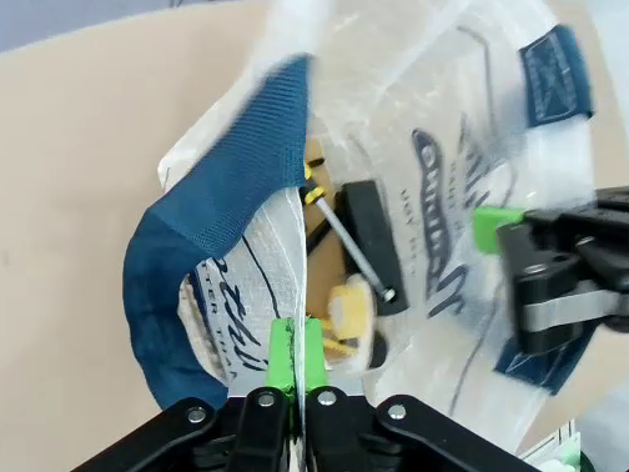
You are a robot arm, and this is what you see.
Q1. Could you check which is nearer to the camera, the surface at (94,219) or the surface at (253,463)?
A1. the surface at (253,463)

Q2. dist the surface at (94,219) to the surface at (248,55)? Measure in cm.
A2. 21.0 cm

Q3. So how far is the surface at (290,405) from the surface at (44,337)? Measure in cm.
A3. 33.8 cm

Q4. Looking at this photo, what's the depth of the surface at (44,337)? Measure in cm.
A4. 35.0 cm

